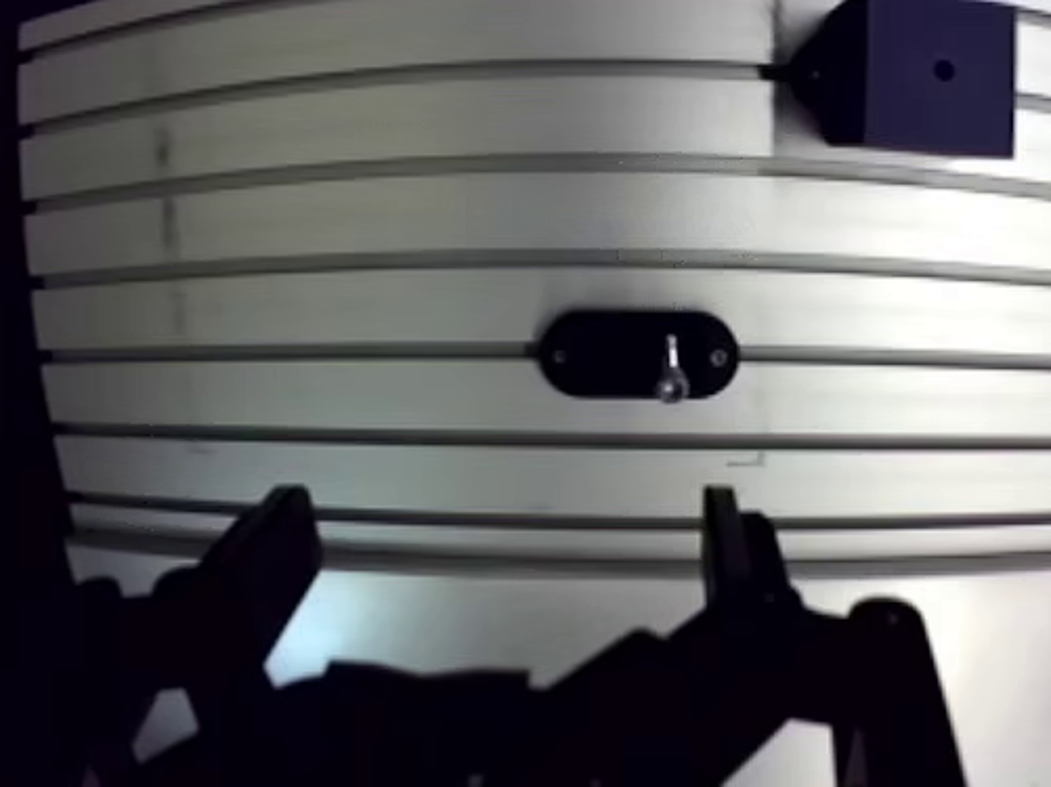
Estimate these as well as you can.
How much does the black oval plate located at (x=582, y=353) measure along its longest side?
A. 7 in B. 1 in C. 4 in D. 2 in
C.
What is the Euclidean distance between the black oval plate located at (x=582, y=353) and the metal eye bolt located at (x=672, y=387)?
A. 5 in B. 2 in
B.
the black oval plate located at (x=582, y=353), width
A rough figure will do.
2 in
